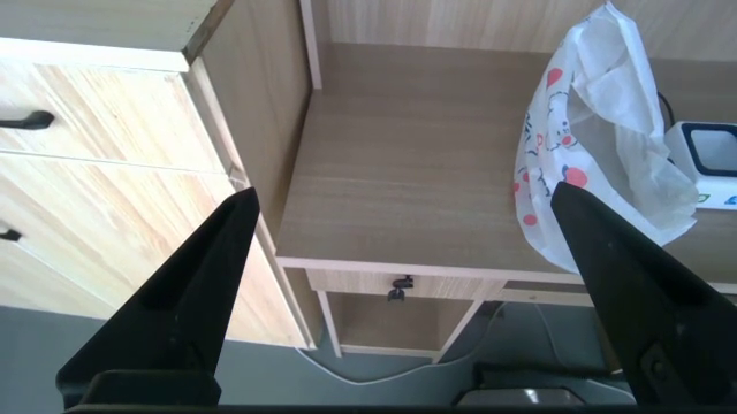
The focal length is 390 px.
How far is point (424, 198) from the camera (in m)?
0.546
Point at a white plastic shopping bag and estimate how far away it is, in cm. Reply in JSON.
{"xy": [615, 147], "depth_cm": 58.8}
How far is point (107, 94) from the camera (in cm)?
34.4
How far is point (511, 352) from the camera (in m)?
1.117
